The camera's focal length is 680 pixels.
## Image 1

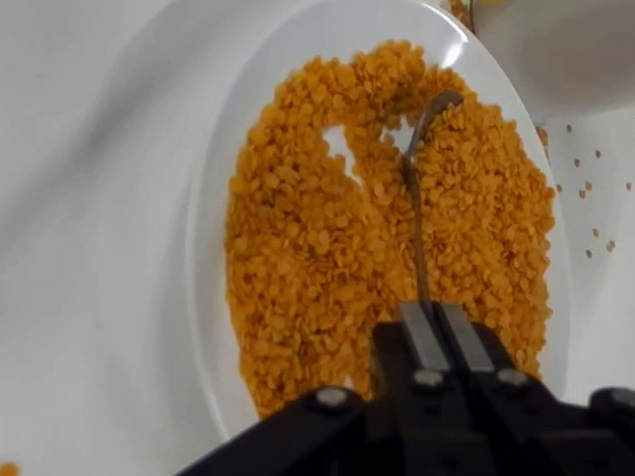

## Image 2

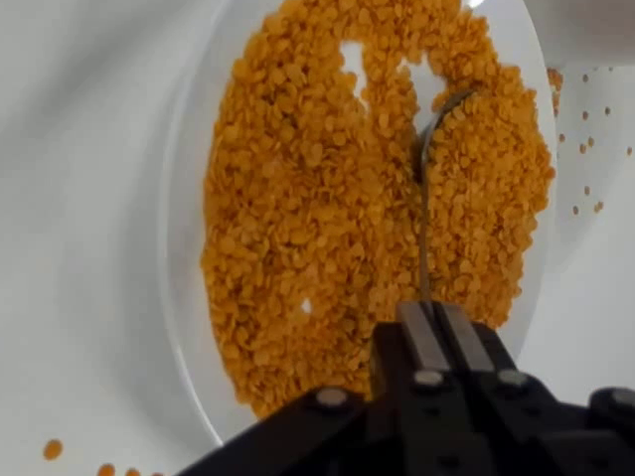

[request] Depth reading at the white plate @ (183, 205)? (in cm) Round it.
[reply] 17 centimeters
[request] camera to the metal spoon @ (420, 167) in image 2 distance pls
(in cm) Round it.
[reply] 23 centimeters
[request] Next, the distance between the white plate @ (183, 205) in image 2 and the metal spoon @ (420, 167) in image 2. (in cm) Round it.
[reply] 9 centimeters
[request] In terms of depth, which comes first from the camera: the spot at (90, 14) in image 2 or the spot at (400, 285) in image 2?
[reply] the spot at (90, 14) in image 2
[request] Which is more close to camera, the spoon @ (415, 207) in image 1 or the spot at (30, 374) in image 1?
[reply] the spot at (30, 374) in image 1
